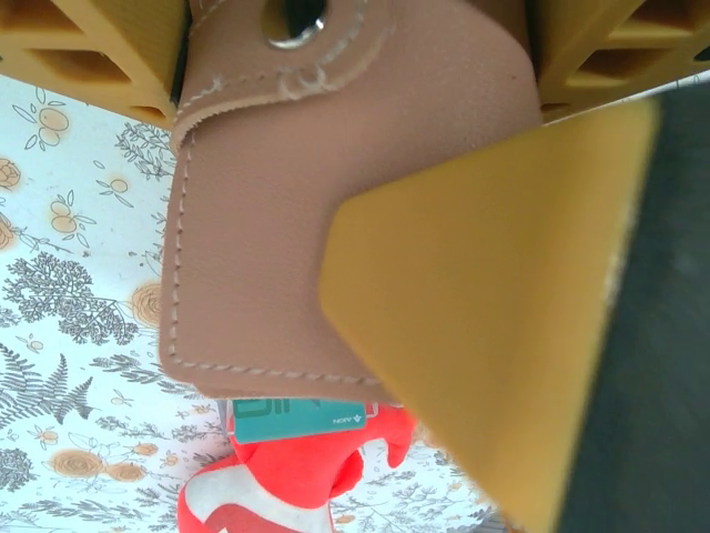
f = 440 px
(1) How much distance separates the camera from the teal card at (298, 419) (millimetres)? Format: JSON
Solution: {"value_mm": 286}
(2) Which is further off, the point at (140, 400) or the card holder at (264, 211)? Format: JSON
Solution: {"value": "point at (140, 400)"}
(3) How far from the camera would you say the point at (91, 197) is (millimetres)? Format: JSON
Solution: {"value_mm": 245}
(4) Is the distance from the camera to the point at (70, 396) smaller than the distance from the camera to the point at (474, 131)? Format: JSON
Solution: {"value": false}
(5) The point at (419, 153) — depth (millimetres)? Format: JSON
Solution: {"value_mm": 64}
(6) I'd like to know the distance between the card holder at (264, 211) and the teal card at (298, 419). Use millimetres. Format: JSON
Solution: {"value_mm": 245}
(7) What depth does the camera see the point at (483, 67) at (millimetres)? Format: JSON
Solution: {"value_mm": 66}
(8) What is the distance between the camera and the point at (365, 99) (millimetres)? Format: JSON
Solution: {"value_mm": 65}
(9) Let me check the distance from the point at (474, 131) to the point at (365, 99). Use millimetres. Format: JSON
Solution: {"value_mm": 17}
